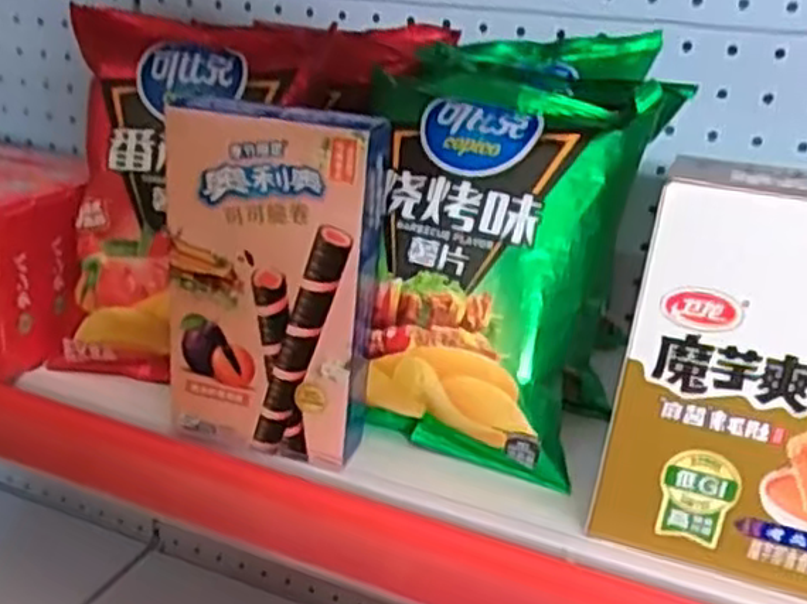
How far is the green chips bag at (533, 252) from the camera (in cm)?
39.7
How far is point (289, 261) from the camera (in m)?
0.366
